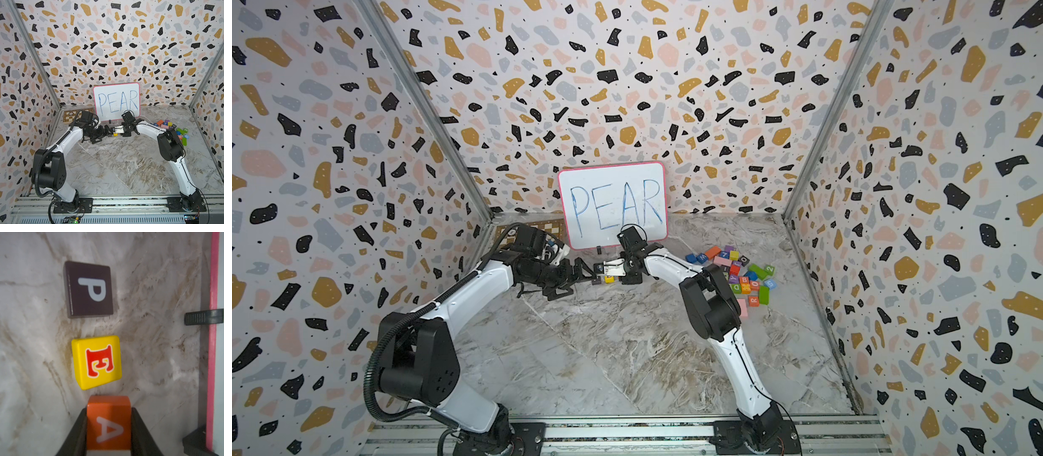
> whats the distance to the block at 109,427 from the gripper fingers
0.01 m
